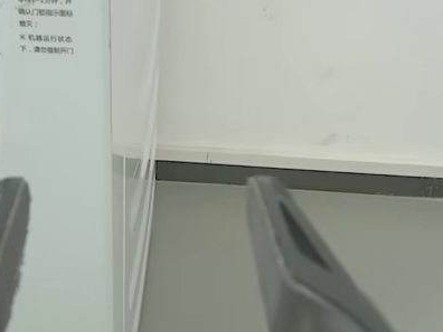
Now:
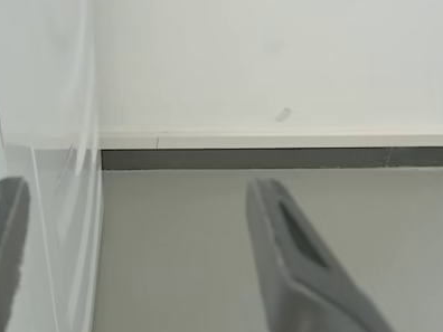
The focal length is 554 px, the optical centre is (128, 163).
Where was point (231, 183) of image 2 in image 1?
hidden
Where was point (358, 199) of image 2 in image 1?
[399, 225]
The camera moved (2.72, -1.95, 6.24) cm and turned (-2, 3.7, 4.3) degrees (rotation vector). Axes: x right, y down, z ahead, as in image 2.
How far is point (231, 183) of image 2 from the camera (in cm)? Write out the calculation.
Match in image 1: hidden, so can't triangulate
Estimated depth ~ 95.8 cm
